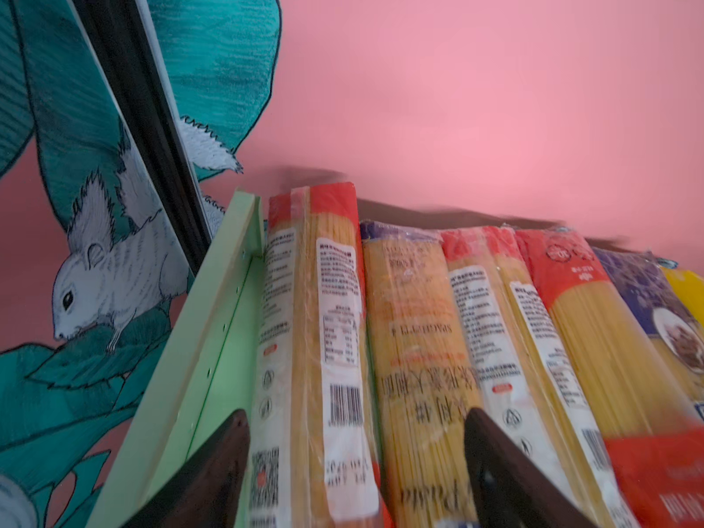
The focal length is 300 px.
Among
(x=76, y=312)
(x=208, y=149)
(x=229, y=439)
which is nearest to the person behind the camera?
(x=229, y=439)

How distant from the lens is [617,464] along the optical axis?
0.191m

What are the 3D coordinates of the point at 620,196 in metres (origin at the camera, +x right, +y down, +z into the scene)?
(0.277, -0.066, 0.300)

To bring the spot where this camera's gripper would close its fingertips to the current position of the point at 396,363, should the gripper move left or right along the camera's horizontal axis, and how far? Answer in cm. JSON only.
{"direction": "right", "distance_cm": 3.0}

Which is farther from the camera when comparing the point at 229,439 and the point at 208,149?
the point at 208,149

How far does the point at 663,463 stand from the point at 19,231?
45.6cm

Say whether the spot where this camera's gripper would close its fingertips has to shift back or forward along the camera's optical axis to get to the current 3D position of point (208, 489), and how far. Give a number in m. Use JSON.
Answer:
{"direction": "back", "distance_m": 0.024}

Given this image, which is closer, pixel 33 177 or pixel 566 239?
pixel 33 177

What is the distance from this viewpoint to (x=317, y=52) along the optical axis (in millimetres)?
241

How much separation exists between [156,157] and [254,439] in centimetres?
28.4

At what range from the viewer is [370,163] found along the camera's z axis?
313 mm

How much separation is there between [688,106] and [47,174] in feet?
1.670

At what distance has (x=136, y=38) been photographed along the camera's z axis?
242 mm

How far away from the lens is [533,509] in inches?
2.42

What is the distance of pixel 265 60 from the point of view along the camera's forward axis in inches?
9.91

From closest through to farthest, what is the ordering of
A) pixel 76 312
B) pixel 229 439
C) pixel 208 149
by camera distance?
pixel 229 439, pixel 76 312, pixel 208 149

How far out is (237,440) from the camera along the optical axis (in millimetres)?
86

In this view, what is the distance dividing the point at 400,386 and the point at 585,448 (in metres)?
0.113

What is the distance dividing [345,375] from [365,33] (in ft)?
0.773

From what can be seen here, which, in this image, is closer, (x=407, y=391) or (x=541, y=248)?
(x=407, y=391)

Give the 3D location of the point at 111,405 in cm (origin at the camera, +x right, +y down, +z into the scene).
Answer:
(-28.5, 15.7, 36.0)

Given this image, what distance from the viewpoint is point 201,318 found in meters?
0.141

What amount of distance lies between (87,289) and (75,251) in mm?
42

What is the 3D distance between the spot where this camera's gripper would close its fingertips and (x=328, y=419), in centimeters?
7.9

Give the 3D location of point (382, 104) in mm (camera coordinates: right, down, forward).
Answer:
(27, -135, 265)

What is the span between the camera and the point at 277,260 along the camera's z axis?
0.231 meters

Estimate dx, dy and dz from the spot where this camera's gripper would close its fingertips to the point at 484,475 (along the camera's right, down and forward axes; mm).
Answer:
(36, 7, -12)
